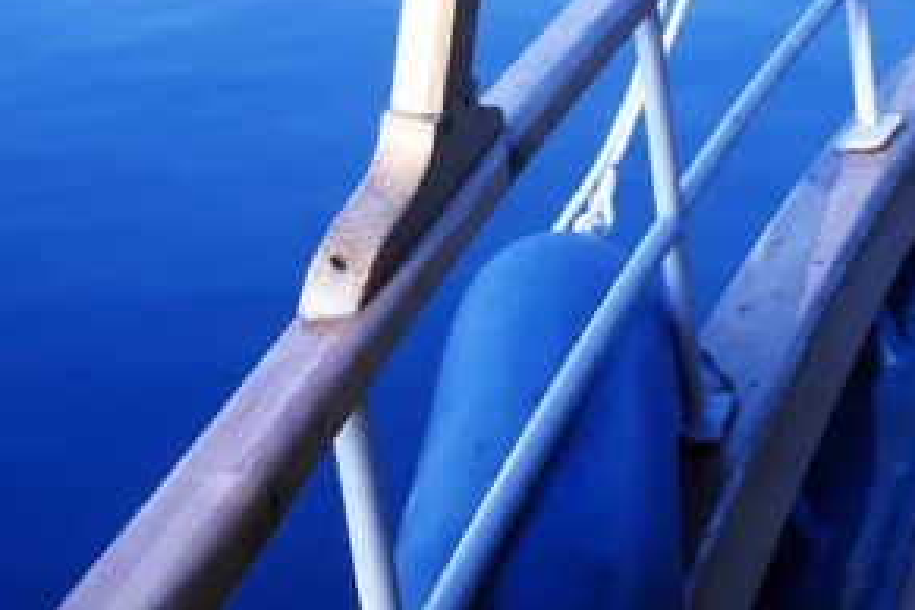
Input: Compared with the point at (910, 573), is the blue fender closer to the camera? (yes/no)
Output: Yes.
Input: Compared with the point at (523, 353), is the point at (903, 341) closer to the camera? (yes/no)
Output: No.
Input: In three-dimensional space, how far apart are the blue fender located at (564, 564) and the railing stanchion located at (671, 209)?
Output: The blue fender located at (564, 564) and the railing stanchion located at (671, 209) sit about 0.38 metres from each other.
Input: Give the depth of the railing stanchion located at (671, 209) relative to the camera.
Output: The camera sees the railing stanchion located at (671, 209) at a depth of 2.51 metres.
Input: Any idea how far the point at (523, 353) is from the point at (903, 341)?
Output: The Euclidean distance from the point at (523, 353) to the point at (903, 341) measures 0.79 metres.
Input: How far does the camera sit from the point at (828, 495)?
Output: The image puts the point at (828, 495) at a depth of 2.83 metres.
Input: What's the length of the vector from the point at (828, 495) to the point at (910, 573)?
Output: Measured in 3D, the distance from the point at (828, 495) to the point at (910, 573) is 0.16 metres.
